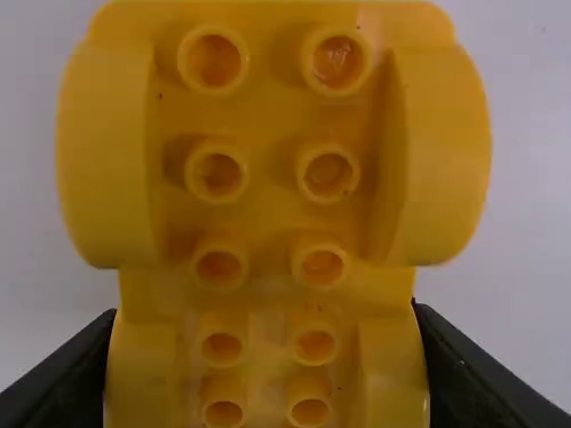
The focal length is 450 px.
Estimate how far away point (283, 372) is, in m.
0.083
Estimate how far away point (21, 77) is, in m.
0.121
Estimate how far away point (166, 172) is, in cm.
6.9
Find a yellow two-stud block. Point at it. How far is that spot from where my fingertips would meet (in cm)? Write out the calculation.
Where the fingertips would meet: pixel (267, 331), depth ≈ 9.5 cm
Yellow two-stud block: pixel (269, 156), depth ≈ 6.9 cm
Forward = object depth − fingertip depth = 6.9 − 9.5 = -2.6 cm
Right of the fingertips ≈ 0.0 cm
Down from the fingertips ≈ -3.6 cm
Total distance = √(forward² + right² + down²) = √((-2.6)² + 0.0² + (-3.6)²) = 4.4 cm
